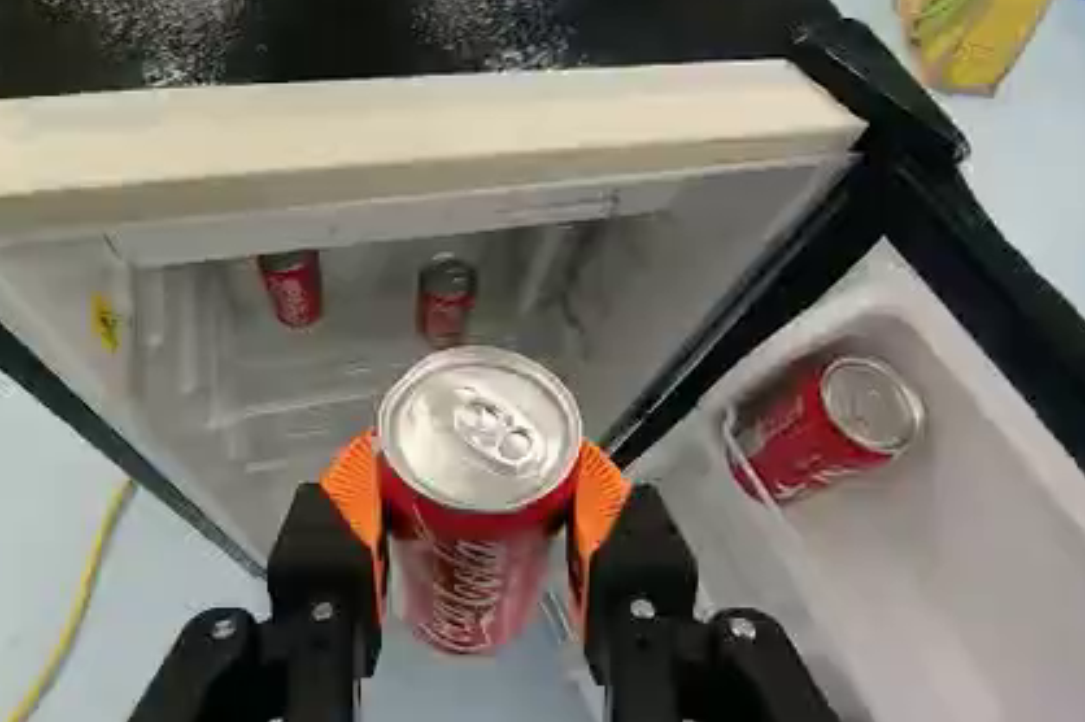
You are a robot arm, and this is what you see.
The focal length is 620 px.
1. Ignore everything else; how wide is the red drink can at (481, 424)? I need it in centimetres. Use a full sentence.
Edge to edge, the red drink can at (481, 424) spans 5.0 cm.
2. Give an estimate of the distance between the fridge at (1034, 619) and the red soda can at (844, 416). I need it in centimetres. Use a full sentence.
The estimated distance from the red soda can at (844, 416) to the fridge at (1034, 619) is 13.3 cm.
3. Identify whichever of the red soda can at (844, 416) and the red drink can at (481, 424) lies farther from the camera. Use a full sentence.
Out of the red soda can at (844, 416) and the red drink can at (481, 424), the one further from the camera is the red soda can.
